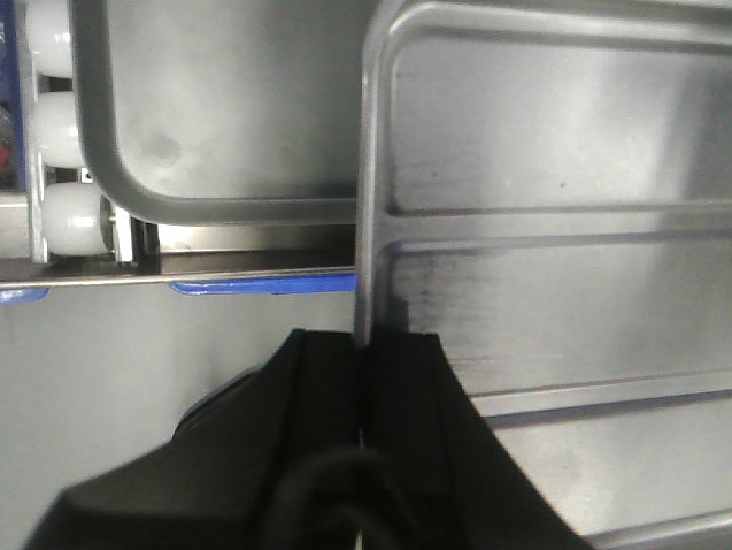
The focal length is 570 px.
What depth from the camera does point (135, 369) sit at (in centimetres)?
102.8

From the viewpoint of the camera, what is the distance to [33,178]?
244 mm

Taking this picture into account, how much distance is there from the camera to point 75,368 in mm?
1015

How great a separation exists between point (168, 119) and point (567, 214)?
0.171 m

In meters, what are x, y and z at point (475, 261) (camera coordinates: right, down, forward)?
(0.027, -0.003, 0.141)

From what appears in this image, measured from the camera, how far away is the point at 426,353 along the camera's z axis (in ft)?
0.351

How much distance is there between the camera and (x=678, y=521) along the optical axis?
190 millimetres

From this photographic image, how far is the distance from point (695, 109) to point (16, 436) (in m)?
1.166

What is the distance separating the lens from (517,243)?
0.145 m

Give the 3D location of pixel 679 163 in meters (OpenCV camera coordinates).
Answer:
(0.084, -0.030, 0.155)

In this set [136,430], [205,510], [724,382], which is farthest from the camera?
[136,430]

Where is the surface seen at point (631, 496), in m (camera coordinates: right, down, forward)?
(0.082, 0.068, 0.182)

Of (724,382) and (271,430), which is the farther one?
(724,382)

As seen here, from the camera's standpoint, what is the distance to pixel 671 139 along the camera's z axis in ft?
0.498

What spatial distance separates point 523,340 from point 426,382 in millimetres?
63

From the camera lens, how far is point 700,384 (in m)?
0.181

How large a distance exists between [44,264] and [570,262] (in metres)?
0.222

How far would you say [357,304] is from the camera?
0.123 metres

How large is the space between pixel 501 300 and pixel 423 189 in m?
0.037

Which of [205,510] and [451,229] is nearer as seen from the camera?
[205,510]

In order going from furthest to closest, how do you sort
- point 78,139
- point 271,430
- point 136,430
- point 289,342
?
point 136,430 > point 78,139 > point 289,342 > point 271,430

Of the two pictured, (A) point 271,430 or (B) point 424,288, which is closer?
(A) point 271,430

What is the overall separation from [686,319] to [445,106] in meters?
0.101
